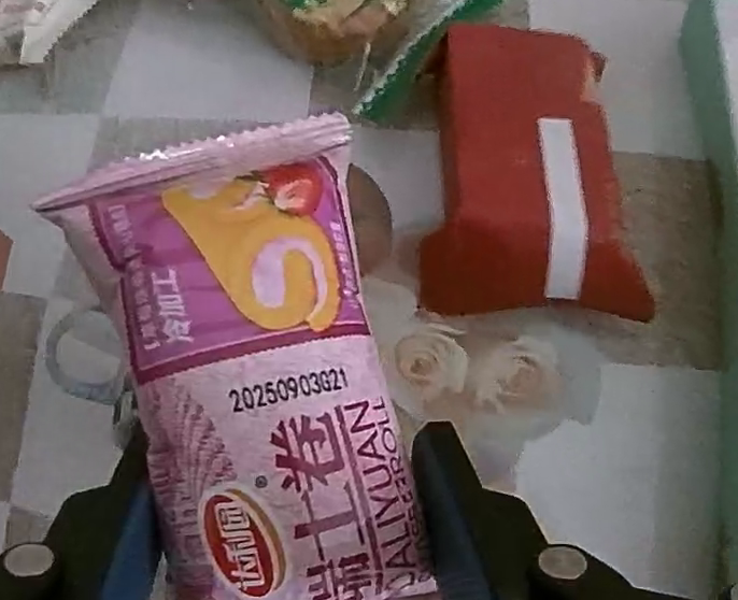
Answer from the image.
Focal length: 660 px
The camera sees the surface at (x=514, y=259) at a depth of 14.8 cm.
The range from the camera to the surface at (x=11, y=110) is 19.3 cm.
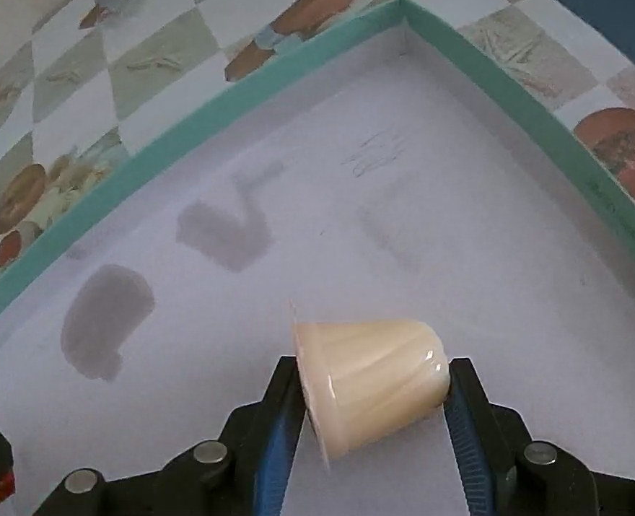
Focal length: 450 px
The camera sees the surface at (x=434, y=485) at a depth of 11.9 cm.
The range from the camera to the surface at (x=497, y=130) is 14.6 cm.
